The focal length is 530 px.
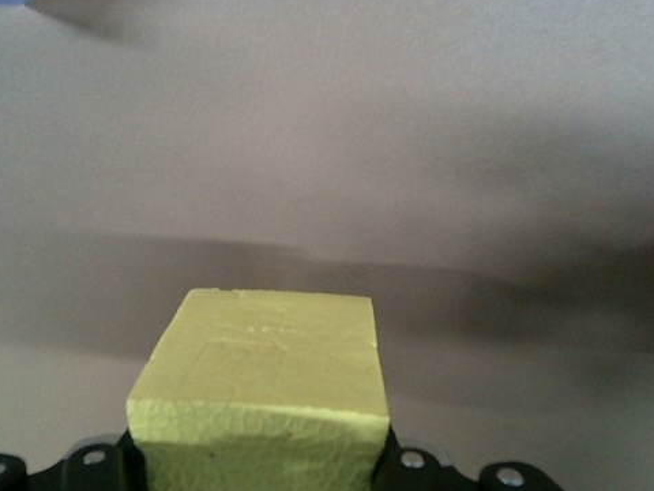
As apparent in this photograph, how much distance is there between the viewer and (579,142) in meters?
0.206

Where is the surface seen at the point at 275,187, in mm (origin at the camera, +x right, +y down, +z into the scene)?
(-21, -24, 214)

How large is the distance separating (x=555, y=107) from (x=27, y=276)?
0.767 feet

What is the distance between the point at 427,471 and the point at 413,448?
1.1 cm

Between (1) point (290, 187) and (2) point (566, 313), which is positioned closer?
(1) point (290, 187)

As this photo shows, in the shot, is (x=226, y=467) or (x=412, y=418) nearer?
(x=226, y=467)

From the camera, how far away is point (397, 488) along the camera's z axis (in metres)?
0.106

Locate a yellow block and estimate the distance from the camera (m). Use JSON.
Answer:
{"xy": [258, 407], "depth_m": 0.114}

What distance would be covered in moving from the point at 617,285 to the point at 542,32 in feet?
0.370

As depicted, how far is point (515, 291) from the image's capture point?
23.3 cm

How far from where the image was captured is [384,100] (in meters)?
0.199

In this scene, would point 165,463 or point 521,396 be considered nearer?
point 165,463

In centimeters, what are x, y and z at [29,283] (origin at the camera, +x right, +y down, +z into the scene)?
(-13.6, 1.7, 23.5)

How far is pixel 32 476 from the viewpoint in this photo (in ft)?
0.372

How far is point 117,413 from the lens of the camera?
26.6cm

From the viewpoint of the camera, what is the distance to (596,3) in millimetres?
185

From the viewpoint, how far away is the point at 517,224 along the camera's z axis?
220mm

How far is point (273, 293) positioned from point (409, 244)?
8.0 centimetres
